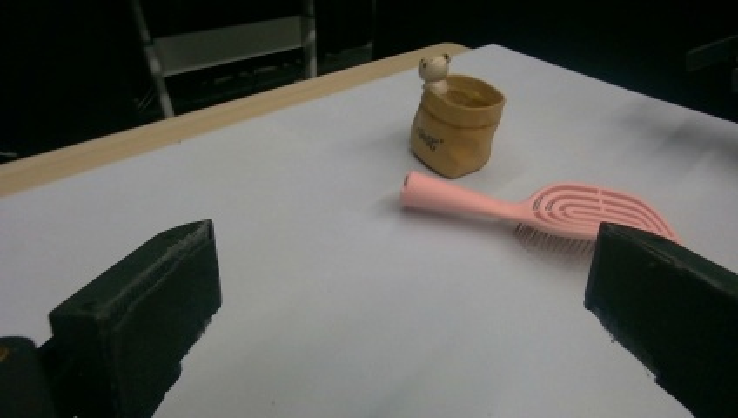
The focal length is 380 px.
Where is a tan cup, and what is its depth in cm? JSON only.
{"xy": [460, 115], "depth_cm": 33.4}
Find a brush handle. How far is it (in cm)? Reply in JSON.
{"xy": [432, 194], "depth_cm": 31.5}
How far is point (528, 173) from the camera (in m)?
0.403
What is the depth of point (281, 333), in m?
0.245
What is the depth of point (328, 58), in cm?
246.8
